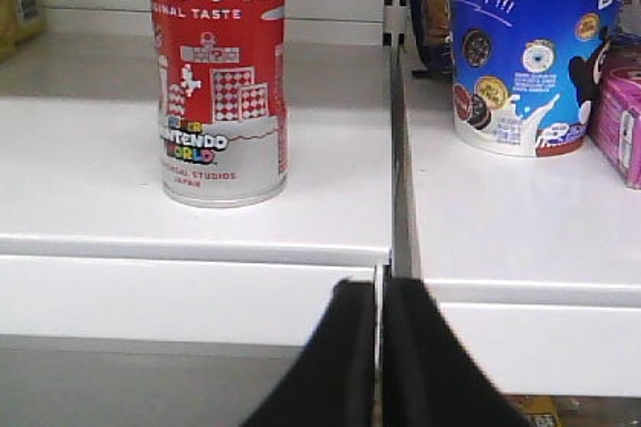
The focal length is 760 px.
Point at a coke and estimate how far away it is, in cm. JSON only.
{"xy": [214, 3], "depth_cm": 27.2}
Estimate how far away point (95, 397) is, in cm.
64.3
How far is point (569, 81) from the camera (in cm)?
35.0
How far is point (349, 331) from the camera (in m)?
0.097
